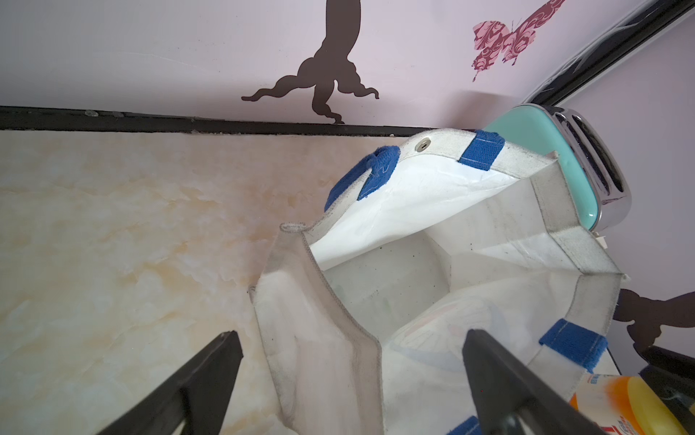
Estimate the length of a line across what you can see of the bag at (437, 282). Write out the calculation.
Physical size ~ 37.7 cm
Opposite edges: (260, 332), (594, 239)
Size in pixels = sqrt((594 - 260)**2 + (332 - 239)**2) = 347 px
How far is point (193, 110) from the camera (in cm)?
38.7
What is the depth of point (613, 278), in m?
0.235
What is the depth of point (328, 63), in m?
0.398
